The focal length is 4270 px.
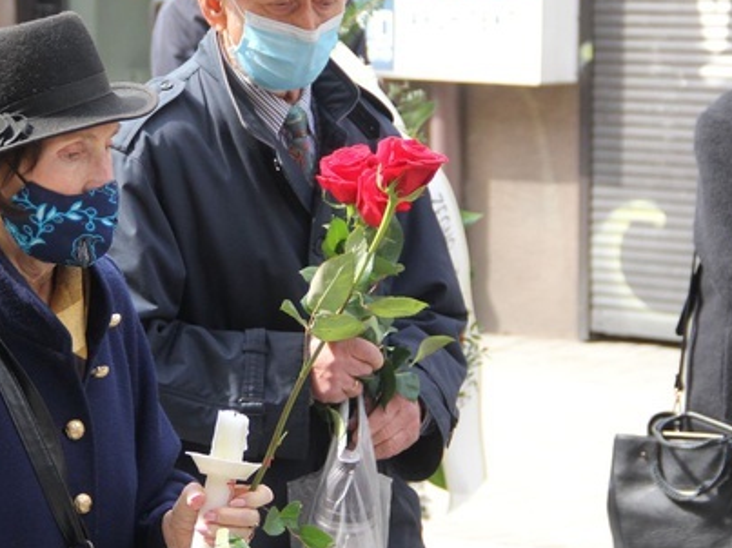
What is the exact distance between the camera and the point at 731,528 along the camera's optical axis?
28.8 ft

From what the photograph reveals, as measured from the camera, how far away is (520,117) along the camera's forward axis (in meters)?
18.2

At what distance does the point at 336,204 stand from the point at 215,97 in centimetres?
36

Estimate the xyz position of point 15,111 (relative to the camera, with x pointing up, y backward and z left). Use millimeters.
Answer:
(216, -5673, 466)

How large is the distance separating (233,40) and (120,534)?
1.77 metres

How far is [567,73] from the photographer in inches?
698

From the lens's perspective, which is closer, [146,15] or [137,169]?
[137,169]

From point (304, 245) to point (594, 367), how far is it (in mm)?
10128

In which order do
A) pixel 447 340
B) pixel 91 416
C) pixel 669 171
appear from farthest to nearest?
pixel 669 171, pixel 447 340, pixel 91 416

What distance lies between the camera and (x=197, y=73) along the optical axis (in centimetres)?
747

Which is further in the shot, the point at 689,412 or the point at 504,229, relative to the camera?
the point at 504,229

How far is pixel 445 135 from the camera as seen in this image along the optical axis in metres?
18.2

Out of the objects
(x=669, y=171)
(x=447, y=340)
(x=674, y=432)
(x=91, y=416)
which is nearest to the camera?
(x=91, y=416)

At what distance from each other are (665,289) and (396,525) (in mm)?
10413

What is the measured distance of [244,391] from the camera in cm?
708

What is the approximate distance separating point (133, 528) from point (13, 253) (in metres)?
0.45

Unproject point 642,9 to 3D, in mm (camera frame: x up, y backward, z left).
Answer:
(1093, -17721, -1142)

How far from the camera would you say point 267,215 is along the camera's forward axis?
23.9 feet

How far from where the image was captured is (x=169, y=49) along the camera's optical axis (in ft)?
34.9

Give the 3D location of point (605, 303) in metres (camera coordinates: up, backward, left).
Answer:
(-0.13, -18.19, -1.02)

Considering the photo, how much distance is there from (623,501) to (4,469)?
3668mm

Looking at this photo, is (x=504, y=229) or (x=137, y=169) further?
(x=504, y=229)

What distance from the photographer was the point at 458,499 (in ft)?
30.0
